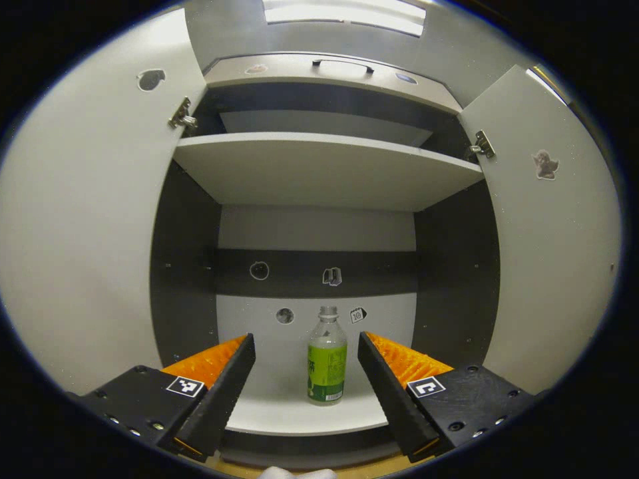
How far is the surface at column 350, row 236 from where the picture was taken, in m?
The surface at column 350, row 236 sits about 0.47 m away.
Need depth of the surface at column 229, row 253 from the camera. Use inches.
Roughly 17 in.
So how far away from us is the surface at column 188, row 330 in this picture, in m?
It's roughly 0.26 m from the lens.
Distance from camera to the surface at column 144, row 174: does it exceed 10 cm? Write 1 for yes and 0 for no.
1
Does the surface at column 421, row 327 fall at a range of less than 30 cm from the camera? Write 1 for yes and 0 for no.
0
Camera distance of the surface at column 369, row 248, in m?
0.47 m or so.
